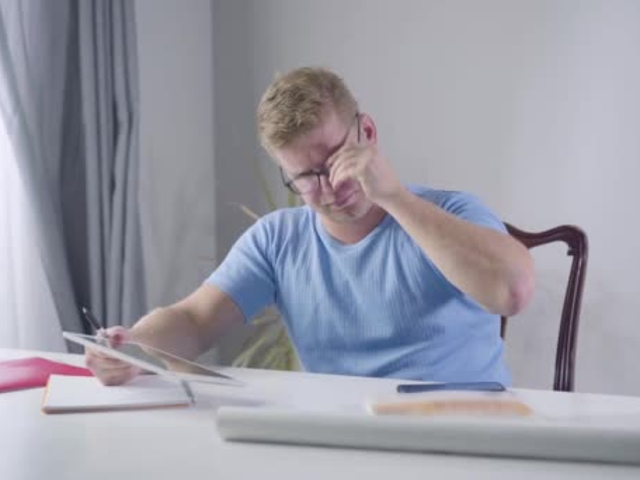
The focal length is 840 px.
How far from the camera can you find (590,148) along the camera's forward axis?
2416 mm

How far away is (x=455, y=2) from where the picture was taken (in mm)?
2679

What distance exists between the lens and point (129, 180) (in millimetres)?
2781

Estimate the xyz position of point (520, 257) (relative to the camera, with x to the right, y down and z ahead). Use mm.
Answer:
(338, 30, 1400)

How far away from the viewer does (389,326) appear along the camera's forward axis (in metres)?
1.56

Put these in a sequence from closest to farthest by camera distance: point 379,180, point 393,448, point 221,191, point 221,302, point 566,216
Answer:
point 393,448 < point 379,180 < point 221,302 < point 566,216 < point 221,191

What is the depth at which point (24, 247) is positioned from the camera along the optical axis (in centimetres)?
254

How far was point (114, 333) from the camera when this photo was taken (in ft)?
4.12

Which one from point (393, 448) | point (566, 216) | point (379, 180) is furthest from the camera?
point (566, 216)

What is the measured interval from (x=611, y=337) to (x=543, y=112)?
698 mm

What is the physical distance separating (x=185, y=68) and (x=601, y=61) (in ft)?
5.17

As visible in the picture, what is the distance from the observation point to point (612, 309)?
2392 millimetres

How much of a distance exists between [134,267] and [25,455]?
2.02 metres

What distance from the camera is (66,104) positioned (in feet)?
8.96

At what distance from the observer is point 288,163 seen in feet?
5.26

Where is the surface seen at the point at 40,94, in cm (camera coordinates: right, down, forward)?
(-86, -45, 261)

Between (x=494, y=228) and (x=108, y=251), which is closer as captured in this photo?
(x=494, y=228)

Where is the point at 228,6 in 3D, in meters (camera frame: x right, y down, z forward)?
(-0.36, -0.91, 3.29)

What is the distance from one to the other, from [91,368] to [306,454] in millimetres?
515

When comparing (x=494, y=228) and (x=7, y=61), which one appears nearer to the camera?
(x=494, y=228)

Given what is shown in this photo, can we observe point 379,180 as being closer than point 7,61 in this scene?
Yes

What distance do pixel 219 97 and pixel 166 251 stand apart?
2.16ft
